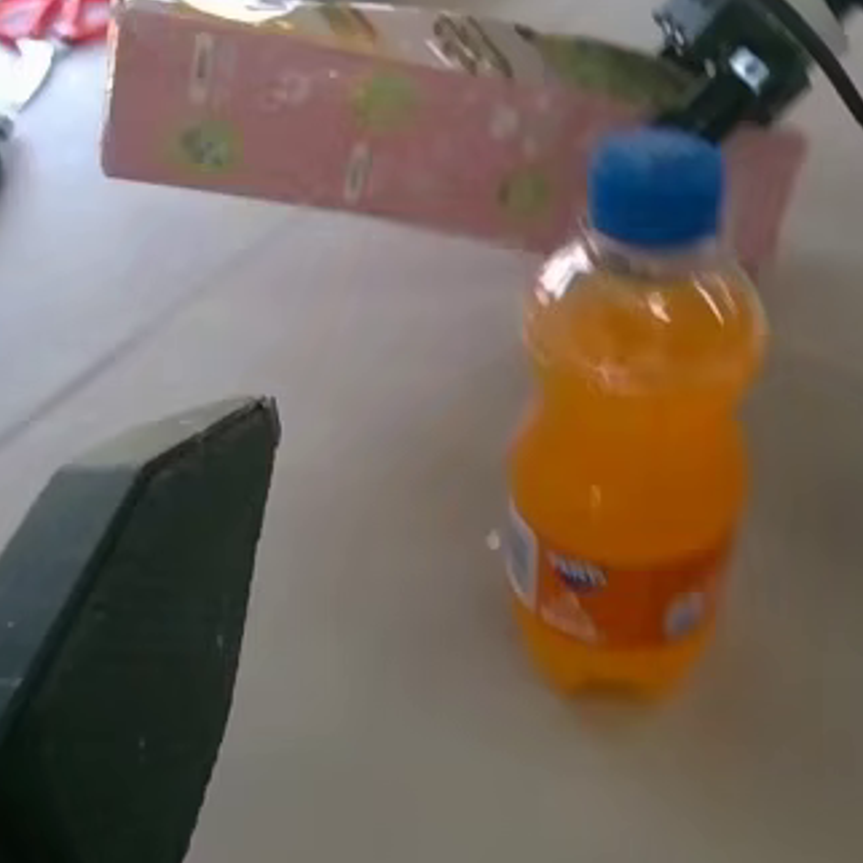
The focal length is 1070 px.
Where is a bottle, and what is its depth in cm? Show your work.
Location: (623, 448)
Opposite edges: (532, 400), (743, 423)
Apparent size = √((743 - 532)² + (423 - 400)²) = 212 px
Real size ≈ 4.8 cm
Depth = focal length × real size / apparent size = 1070 × 4.8 / 212 = 24.2 cm
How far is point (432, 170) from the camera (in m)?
0.359
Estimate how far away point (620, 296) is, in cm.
21.4
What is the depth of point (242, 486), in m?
0.092
